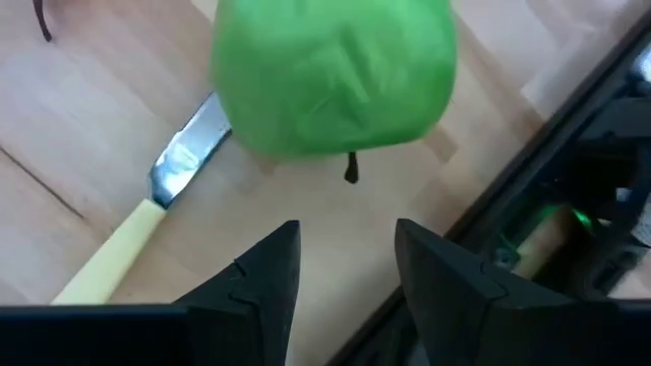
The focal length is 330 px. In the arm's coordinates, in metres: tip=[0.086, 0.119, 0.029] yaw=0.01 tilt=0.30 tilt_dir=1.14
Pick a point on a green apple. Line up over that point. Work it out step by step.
Green apple: pixel (333, 75)
Spot straight below the gripper: (334, 213)
Offset right in the picture ≈ -0.012 m
Offset up in the picture ≈ 0.047 m
Picture right, in the arm's axes = (cos(yaw), sin(yaw)) = (cos(0.01), sin(0.01)) = (1.000, 0.010)
Picture up, in the arm's axes = (-sin(yaw), cos(yaw)) = (-0.010, 1.000)
Move = offset right × picture right + offset up × picture up = -0.012 × (1.000, 0.010) + 0.047 × (-0.010, 1.000) = (-0.012, 0.047) m
Goal = tip + move = (0.086, 0.119) + (-0.012, 0.047) = (0.074, 0.166) m
Length of the move = √((-0.012)² + 0.047²) = 0.049 m
Lined up to begin with (within 0.02 m)? 0.049 ≥ 0.02, so no
